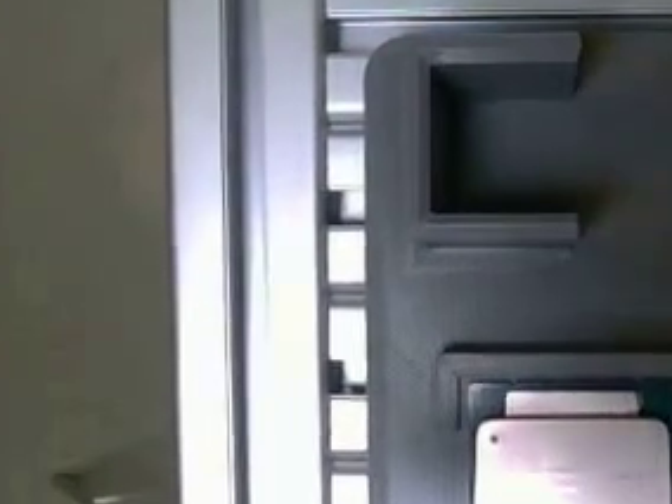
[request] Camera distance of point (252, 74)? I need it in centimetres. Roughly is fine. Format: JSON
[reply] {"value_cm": 23}
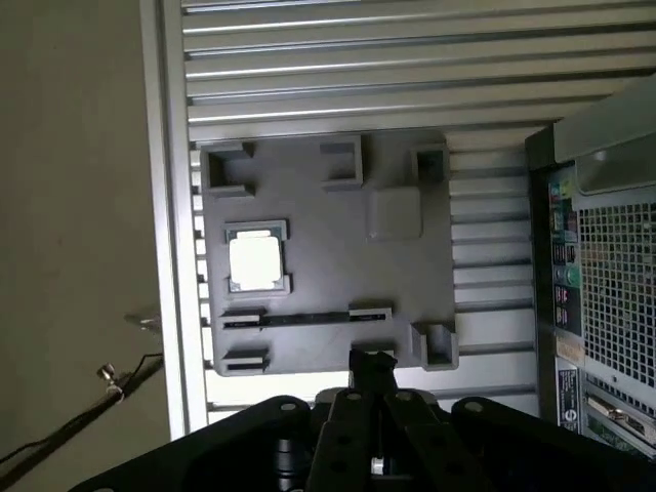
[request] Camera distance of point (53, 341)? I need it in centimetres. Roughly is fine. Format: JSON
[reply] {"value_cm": 122}
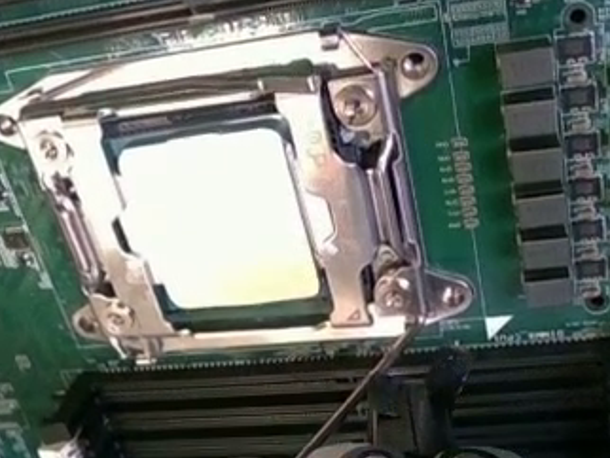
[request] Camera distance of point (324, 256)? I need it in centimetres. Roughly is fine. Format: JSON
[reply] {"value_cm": 16}
